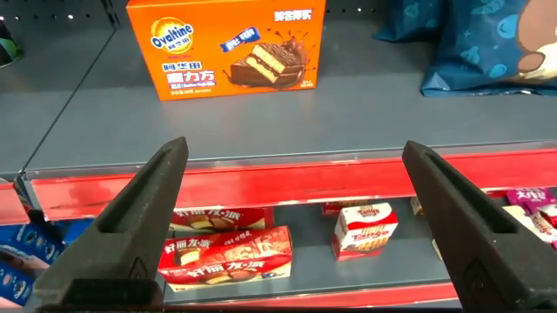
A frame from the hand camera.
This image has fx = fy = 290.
Looking at the spot at pixel (471, 174) and the small carton near (364, 230), the camera sits closer to the spot at pixel (471, 174).
From the camera, the orange wafer box near (228, 48) is more distant than the spot at pixel (466, 272) by 19.8 cm.
Of the spot at pixel (273, 234) and the spot at pixel (480, 173), the one sitting further away is the spot at pixel (273, 234).
The distance from the camera to the spot at pixel (248, 35) is 27.3 cm.
